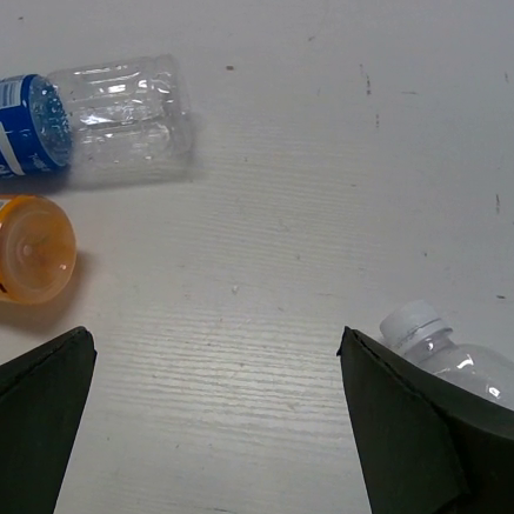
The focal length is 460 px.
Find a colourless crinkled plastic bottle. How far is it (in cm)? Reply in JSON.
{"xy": [95, 118], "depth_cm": 34.3}
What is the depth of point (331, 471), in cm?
25.2
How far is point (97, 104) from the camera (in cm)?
33.2
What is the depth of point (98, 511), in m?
0.251
